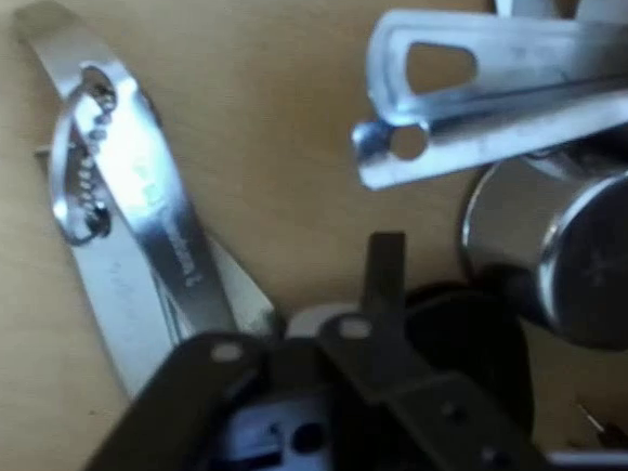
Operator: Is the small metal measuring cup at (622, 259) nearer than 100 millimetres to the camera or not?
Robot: no
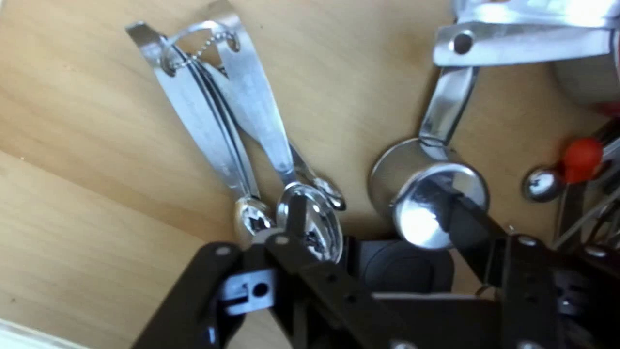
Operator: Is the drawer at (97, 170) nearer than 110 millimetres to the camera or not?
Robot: no
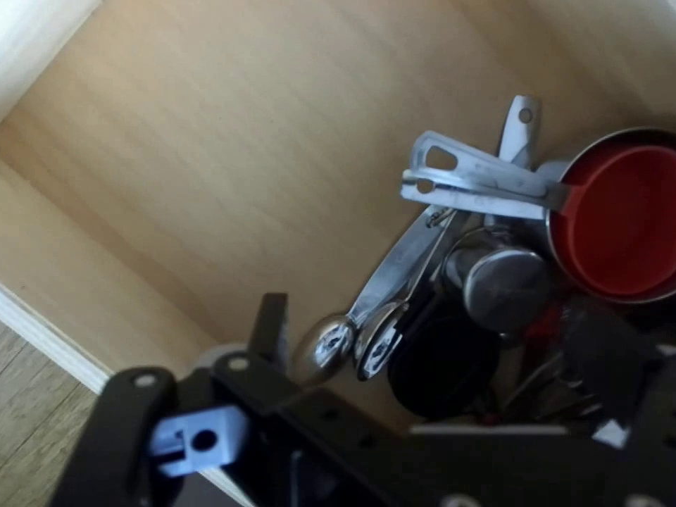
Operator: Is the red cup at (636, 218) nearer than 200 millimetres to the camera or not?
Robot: no
